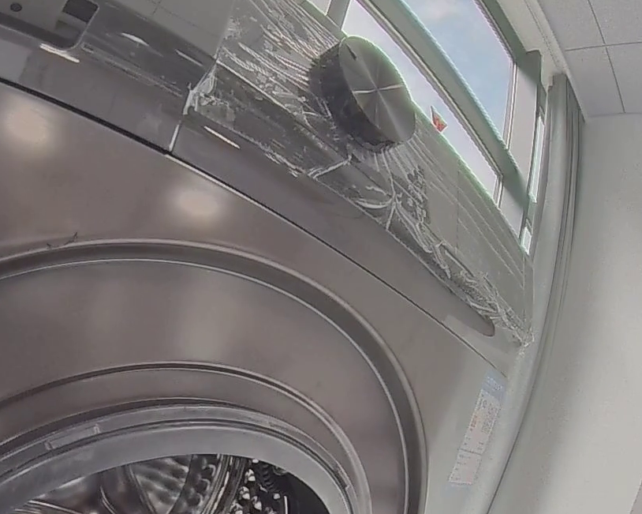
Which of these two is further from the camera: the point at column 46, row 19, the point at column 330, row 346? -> point at column 330, row 346
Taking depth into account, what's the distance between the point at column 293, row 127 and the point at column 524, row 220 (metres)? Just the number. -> 2.469
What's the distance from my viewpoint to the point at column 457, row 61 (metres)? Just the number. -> 1.926
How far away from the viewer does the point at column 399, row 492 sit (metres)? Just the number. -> 0.290
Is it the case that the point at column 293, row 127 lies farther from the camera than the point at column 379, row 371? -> no
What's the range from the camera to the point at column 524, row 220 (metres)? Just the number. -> 2.365
